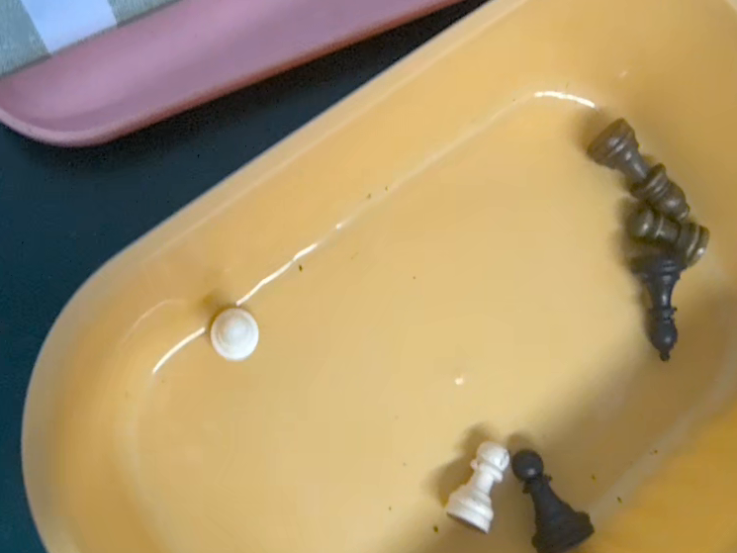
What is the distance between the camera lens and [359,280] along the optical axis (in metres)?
0.234

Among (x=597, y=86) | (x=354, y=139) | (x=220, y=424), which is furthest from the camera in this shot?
(x=597, y=86)

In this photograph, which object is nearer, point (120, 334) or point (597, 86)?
point (120, 334)

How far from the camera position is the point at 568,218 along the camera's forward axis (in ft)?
0.836

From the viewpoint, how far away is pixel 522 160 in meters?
0.256

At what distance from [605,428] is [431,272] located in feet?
0.272

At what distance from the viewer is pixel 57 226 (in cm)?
22.0

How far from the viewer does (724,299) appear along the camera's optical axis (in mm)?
258

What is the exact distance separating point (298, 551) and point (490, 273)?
0.113 meters

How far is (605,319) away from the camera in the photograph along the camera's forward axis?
249 mm

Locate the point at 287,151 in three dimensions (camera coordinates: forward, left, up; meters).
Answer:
(0.172, 0.021, 0.029)

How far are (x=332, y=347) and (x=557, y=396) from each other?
0.083 metres

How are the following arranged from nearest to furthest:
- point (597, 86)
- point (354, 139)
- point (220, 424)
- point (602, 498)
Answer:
point (354, 139)
point (220, 424)
point (602, 498)
point (597, 86)

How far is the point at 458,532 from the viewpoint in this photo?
222 millimetres

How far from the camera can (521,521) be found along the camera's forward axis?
0.227m

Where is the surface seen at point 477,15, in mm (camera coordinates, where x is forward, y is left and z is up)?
(191, -30, 66)

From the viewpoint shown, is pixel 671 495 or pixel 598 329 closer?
pixel 671 495

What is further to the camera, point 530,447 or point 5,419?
point 530,447

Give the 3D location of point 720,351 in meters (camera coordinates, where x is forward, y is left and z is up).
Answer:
(0.253, -0.133, -0.028)

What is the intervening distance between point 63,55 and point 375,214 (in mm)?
115

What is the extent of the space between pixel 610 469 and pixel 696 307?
0.224ft

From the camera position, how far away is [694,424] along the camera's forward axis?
0.800 feet

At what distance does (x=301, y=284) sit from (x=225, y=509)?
0.074 m
